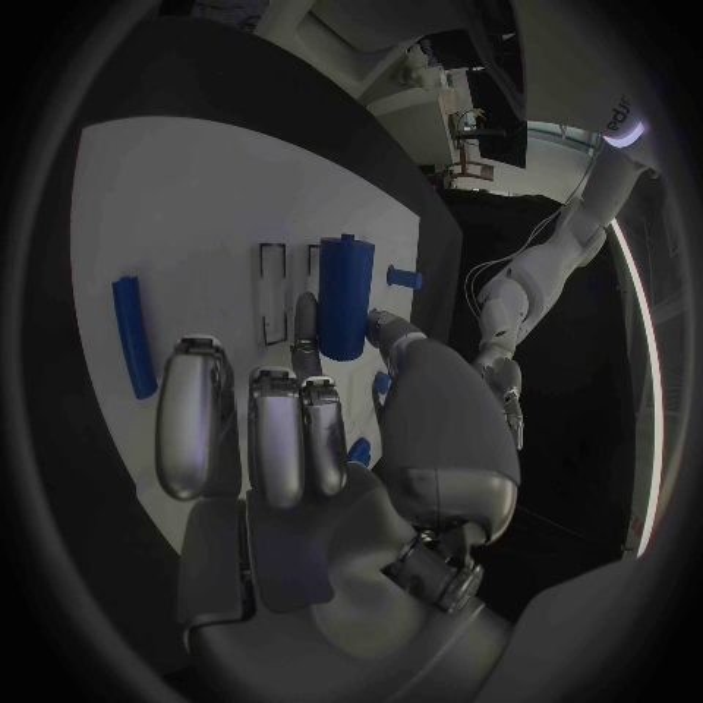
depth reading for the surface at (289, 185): 12.6 cm
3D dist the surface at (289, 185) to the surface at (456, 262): 57.4 cm
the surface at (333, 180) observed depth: 15.3 cm
